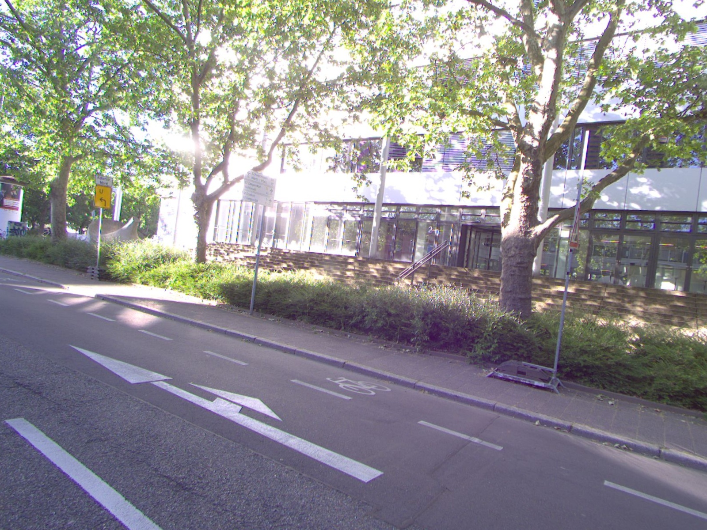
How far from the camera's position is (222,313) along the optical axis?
1143 centimetres

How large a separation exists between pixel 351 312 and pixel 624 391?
18.3ft

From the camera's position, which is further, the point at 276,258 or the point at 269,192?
the point at 276,258

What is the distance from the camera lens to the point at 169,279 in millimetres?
14145

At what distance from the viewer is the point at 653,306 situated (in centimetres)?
1289

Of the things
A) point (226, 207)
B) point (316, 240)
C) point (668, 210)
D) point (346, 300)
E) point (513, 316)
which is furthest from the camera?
point (226, 207)

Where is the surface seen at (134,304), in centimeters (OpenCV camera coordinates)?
(-550, 97, 1136)

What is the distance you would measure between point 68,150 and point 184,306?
501 inches

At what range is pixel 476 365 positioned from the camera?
798 cm

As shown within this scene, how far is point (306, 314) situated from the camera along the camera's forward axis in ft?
35.6

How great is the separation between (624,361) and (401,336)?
13.6 ft

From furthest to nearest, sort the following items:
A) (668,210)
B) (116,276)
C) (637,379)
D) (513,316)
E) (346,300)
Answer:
(668,210) → (116,276) → (346,300) → (513,316) → (637,379)

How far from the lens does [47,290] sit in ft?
41.1

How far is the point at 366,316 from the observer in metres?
9.72

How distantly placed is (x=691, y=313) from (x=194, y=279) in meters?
14.7

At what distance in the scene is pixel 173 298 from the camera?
13041 mm

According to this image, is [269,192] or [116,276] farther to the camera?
[116,276]

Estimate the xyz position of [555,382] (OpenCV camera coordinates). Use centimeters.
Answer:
(332, 186, 692)

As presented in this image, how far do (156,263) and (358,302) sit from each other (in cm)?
870

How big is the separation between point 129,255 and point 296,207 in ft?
66.2

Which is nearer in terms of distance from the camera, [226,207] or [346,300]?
[346,300]

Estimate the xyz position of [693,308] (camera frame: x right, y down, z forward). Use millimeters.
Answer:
(10076, 1237, 12289)

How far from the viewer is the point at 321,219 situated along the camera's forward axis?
28.8 meters
